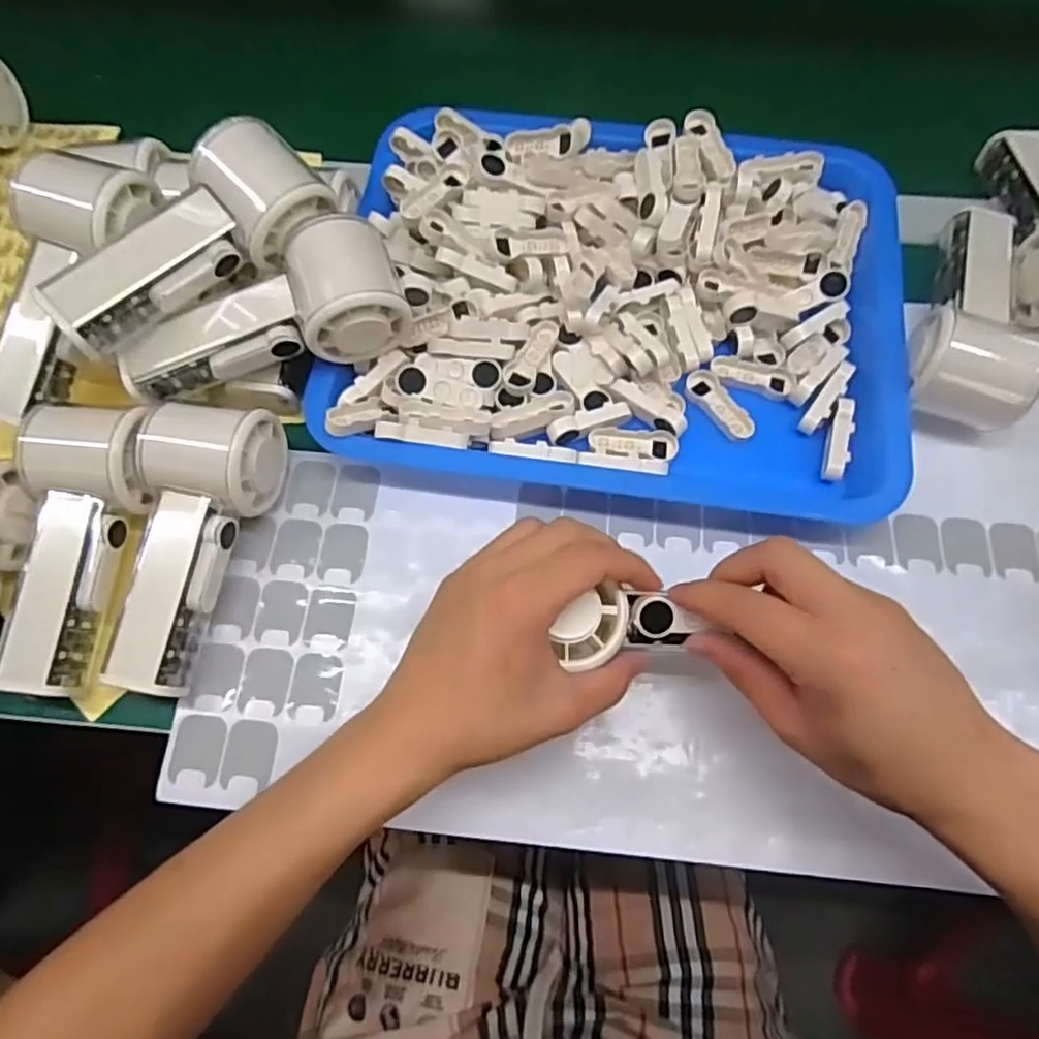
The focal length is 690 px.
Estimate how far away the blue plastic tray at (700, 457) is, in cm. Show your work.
Edges: (311, 366), (911, 436)
Physical size ≈ 36.3 cm
Size in pixels = √((911 - 311)² + (436 - 366)²) = 604 px
Depth = focal length × physical size / size in pixels = 690 × 36.3 / 604 = 41.5 cm
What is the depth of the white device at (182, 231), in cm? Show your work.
Edges: (79, 347), (293, 149)
Physical size ≈ 15.4 cm
Size in pixels = √((293 - 79)² + (347 - 149)²) = 292 px
Depth = focal length × physical size / size in pixels = 690 × 15.4 / 292 = 36.4 cm
